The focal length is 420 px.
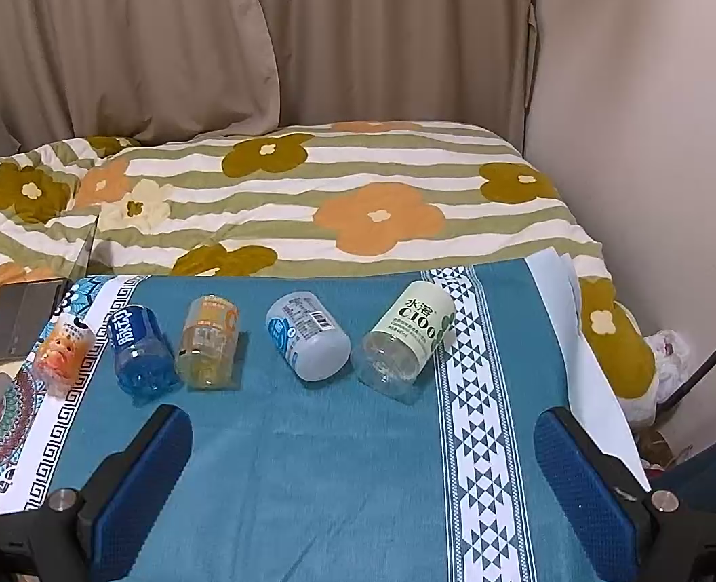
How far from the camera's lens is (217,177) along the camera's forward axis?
1.120 metres

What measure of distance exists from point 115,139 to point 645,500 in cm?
183.3

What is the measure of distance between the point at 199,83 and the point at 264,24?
35.5cm

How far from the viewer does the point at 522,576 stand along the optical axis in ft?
0.837

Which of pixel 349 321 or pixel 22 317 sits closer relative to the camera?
pixel 349 321

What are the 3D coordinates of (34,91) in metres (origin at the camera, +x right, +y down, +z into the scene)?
(-1.310, -0.808, 1.156)

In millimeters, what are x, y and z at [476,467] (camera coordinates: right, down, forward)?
(105, 156, 335)

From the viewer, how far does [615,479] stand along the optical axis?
0.072 m

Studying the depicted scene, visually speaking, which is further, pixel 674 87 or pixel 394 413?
pixel 674 87

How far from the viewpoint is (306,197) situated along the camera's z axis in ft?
3.328

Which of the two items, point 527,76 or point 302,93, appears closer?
point 527,76

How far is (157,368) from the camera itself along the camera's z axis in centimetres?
38.4

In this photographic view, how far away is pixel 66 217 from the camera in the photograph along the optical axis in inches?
41.31

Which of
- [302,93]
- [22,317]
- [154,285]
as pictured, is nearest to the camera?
[154,285]

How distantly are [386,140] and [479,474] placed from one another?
1081 millimetres

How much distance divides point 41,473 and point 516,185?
1.126 metres

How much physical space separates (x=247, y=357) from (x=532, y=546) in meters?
0.340

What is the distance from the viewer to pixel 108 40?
1.138 metres

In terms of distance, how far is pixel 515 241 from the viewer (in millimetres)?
827

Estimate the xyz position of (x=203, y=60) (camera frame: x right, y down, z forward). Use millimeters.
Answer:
(-540, -809, 1227)

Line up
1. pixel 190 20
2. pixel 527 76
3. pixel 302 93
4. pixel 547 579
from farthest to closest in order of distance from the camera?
pixel 302 93, pixel 527 76, pixel 190 20, pixel 547 579

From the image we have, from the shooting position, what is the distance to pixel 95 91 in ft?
4.113

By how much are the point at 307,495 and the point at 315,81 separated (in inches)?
55.92
